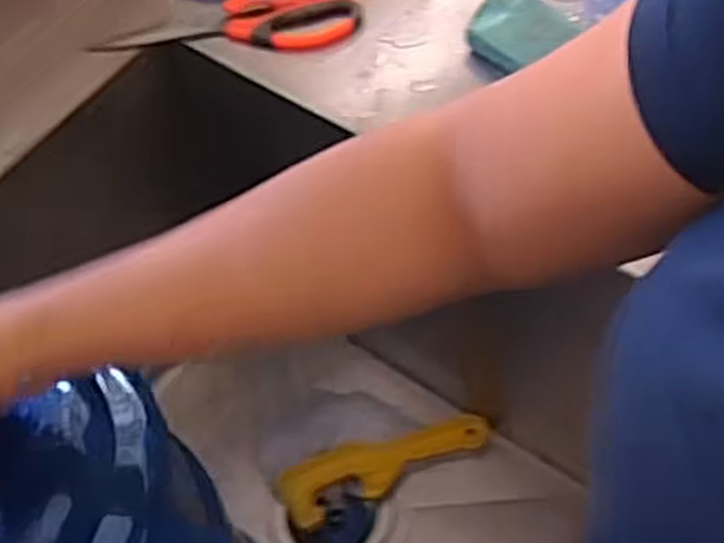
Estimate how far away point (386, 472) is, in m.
0.874
